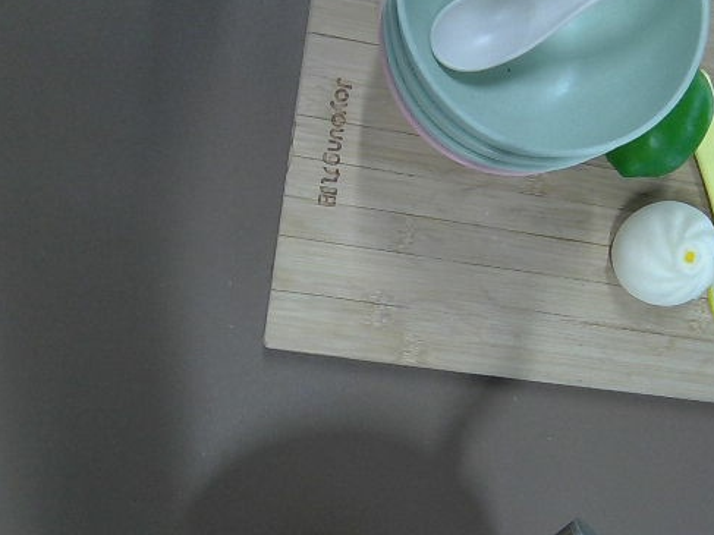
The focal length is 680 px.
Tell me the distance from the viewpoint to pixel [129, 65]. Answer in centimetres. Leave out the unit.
37.8
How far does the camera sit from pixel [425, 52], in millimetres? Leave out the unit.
313
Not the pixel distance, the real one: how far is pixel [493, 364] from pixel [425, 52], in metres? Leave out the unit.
0.183
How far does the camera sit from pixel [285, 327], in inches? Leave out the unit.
15.0
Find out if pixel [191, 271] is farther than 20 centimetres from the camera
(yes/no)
Yes
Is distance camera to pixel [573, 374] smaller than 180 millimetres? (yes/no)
No
